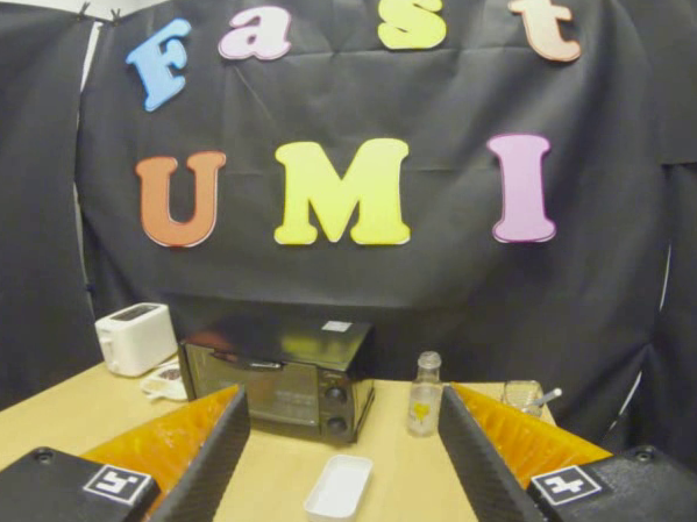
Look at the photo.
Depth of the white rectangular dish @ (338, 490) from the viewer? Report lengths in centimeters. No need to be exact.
47

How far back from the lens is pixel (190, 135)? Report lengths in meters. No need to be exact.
0.97

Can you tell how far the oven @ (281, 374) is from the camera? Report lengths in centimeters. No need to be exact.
59

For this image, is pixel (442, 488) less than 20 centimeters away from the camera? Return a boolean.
False

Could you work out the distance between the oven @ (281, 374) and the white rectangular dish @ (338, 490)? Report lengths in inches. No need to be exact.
9

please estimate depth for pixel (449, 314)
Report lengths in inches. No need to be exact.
36

